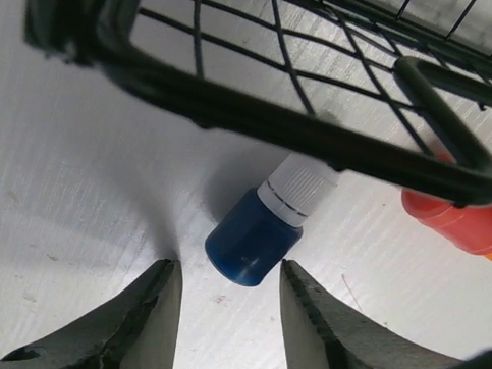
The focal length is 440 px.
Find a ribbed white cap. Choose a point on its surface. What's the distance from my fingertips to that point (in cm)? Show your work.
Where the fingertips would meet: pixel (229, 268), depth ≈ 14.9 cm
Ribbed white cap: pixel (302, 182), depth ≈ 12.9 cm
Forward = object depth - fingertip depth = 12.9 - 14.9 = -2.0 cm
Right of the fingertips ≈ 2.1 cm
Down from the fingertips ≈ -2.7 cm
Distance = √(forward² + right² + down²) = √((-2.0)² + 2.1² + (-2.7)²) = 4.0 cm
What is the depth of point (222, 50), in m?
0.108
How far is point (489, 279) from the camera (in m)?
0.181
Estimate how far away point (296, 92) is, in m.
0.111
